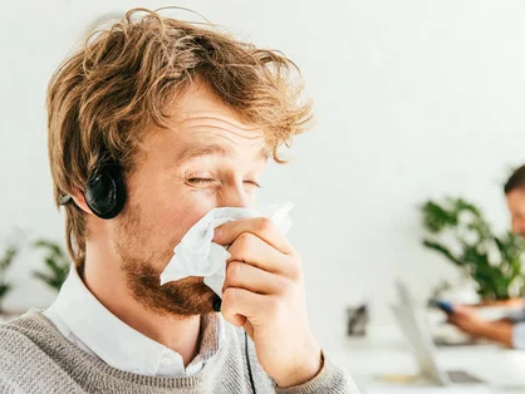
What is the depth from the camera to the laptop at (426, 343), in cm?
230.5
